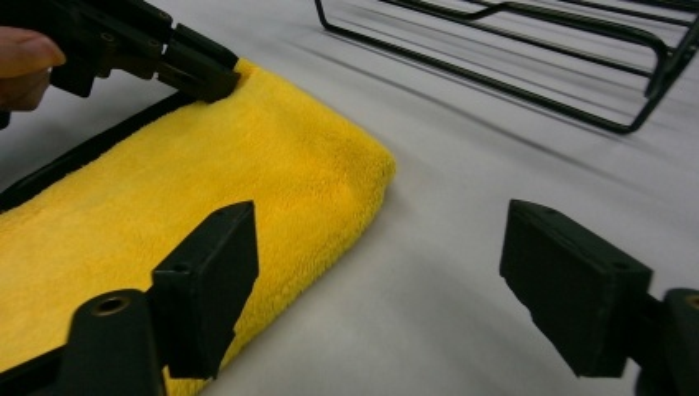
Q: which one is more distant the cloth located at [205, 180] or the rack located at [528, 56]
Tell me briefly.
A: Farther: the rack
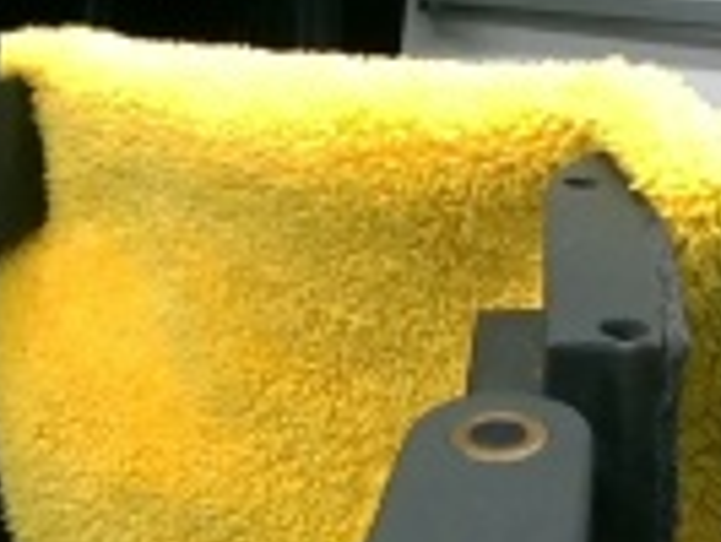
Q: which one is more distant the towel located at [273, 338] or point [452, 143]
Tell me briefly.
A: Farther: the towel located at [273, 338]
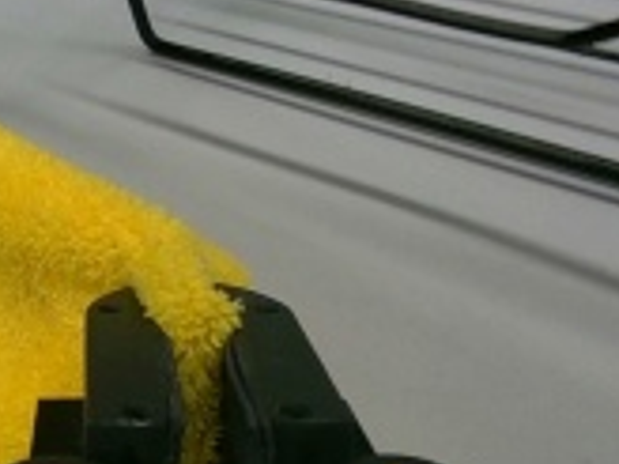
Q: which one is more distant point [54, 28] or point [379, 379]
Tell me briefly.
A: Farther: point [54, 28]
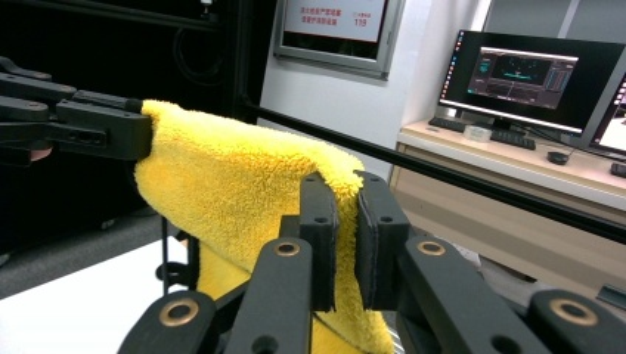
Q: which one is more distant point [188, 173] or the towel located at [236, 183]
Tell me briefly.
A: Farther: point [188, 173]
